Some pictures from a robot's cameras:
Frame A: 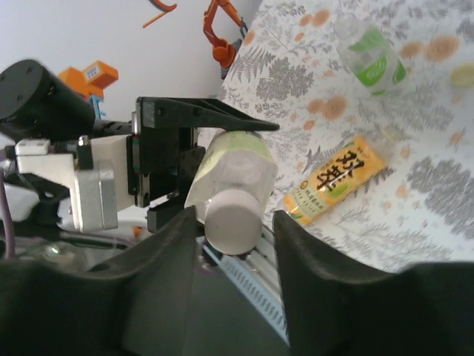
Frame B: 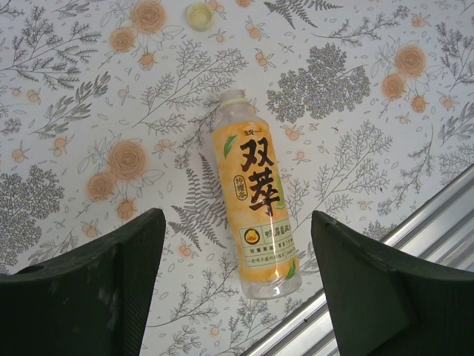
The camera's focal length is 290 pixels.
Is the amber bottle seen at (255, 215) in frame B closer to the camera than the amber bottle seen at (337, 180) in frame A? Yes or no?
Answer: Yes.
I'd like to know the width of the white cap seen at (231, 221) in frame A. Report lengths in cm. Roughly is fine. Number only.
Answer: 3
